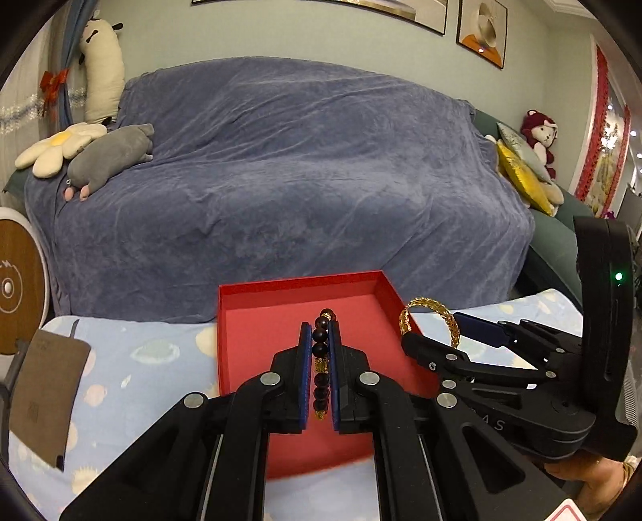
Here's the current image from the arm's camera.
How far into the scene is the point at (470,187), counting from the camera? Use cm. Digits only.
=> 92.1
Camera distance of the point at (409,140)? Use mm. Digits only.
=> 1020
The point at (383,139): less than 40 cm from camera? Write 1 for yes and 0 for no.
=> 0
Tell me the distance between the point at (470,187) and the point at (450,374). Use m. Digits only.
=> 1.084
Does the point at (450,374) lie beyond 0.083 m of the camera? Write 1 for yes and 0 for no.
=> 1
